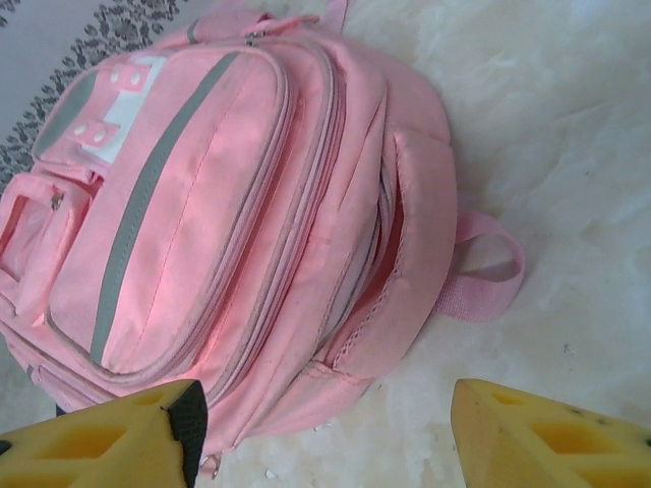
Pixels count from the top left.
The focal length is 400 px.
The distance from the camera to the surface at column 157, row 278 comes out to nine inches.
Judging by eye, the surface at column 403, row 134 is eight inches from the camera.
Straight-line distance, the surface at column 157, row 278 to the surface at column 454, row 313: seven inches.
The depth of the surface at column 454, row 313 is nine inches.
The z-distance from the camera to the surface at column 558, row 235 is eight inches.
